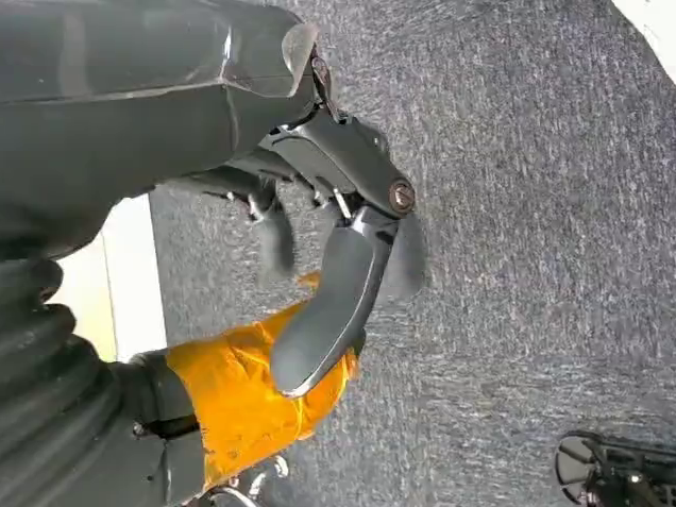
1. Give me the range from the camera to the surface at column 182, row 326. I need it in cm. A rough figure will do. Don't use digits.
One hundred twenty-two centimetres
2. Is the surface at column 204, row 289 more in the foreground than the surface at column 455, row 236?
No
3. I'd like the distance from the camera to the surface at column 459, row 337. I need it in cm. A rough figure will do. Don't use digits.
Sixty-nine centimetres
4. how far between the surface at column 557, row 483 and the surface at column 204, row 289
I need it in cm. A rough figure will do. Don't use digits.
Eighty-five centimetres
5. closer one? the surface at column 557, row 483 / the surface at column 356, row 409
The surface at column 557, row 483
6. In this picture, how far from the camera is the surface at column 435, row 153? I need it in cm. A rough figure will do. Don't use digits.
Sixty-eight centimetres
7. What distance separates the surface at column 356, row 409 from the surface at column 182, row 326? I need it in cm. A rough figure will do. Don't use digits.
Fifty-nine centimetres
